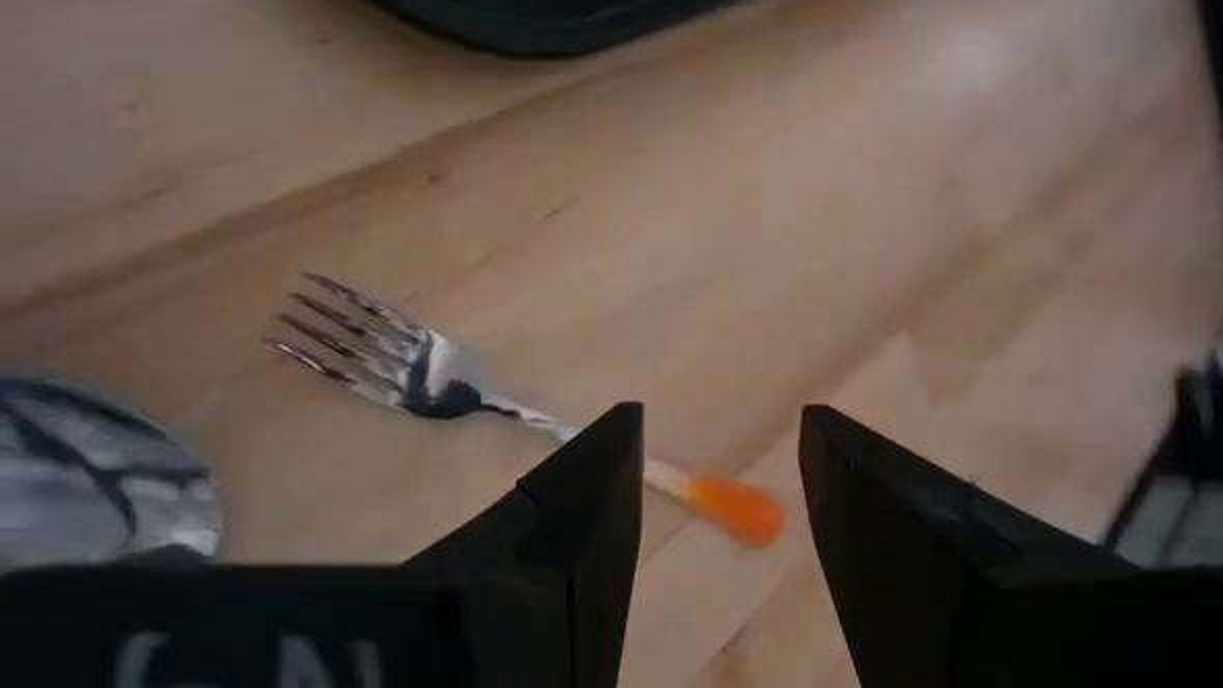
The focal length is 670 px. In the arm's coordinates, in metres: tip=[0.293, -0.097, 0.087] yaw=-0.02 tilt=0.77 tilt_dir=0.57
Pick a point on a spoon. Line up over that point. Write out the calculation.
Spoon: at (86, 475)
Spot straight below the gripper: (487, 404)
Gap right in the picture ≈ -0.084 m
Gap up in the picture ≈ -0.011 m
Picture right, in the arm's axes = (cos(yaw), sin(yaw)) = (cos(-0.02), sin(-0.02)) = (1.000, -0.020)
Picture up, in the arm's axes = (-sin(yaw), cos(yaw)) = (0.020, 1.000)
Move = gap right · picture right + gap up · picture up = -0.084 · (1.000, -0.020) + (-0.011) · (0.020, 1.000) = (-0.084, -0.009) m
New position = tip + move = (0.293, -0.097) + (-0.084, -0.009) = (0.209, -0.106) m
Distance to move = √((-0.084)² + (-0.009)²) = 0.084 m
Lined up before moving (within 0.02 m)? 0.084 ≥ 0.02, so no
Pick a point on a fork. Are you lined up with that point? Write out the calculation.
Fork: at (415, 374)
Spot straight below the gripper: (487, 404)
Gap right in the picture ≈ -0.019 m
Gap up in the picture ≈ 0.009 m
Picture right, in the arm's axes = (cos(yaw), sin(yaw)) = (cos(-0.02), sin(-0.02)) = (1.000, -0.020)
Picture up, in the arm's axes = (-sin(yaw), cos(yaw)) = (0.020, 1.000)
Move = gap right · picture right + gap up · picture up = -0.019 · (1.000, -0.020) + 0.009 · (0.020, 1.000) = (-0.019, 0.009) m
New position = tip + move = (0.293, -0.097) + (-0.019, 0.009) = (0.274, -0.088) m
Distance to move = √((-0.019)² + 0.009²) = 0.021 m
Lined up (within 0.02 m)? 0.021 ≥ 0.02, so no
